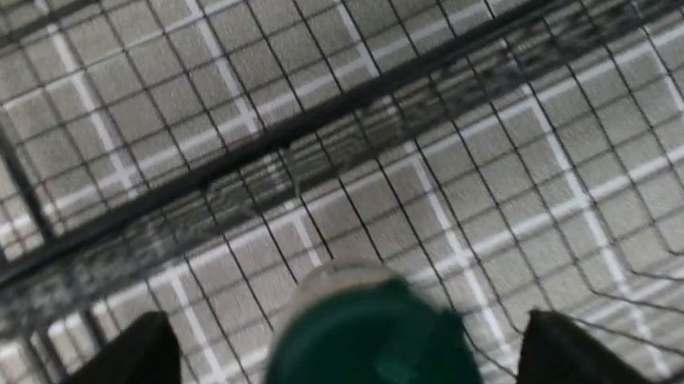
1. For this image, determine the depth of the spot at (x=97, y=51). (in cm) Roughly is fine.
26 centimeters
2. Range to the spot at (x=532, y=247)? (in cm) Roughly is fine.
28 centimeters
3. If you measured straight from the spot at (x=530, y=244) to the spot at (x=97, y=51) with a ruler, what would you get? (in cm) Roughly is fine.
18 centimeters
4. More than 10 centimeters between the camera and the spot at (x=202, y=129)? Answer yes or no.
Yes
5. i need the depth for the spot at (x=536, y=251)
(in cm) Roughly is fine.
28 centimeters
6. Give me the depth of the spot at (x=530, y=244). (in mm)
277 millimeters
